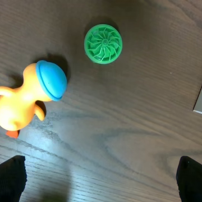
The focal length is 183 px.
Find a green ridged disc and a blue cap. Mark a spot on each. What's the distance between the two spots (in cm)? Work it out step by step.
Green ridged disc: at (103, 42), depth ≈ 23.8 cm
Blue cap: at (51, 80), depth ≈ 21.6 cm
Difference in the image plane ≈ 8.1 cm
Depth difference = 23.8 − 21.6 = 2.2 cm
Distance = √(difference in the image plane² + depth difference²) = √(8.1² + 2.2²) = 8.4 cm
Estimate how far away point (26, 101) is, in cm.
22.7
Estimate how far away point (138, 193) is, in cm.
30.5
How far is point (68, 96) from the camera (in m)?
0.268
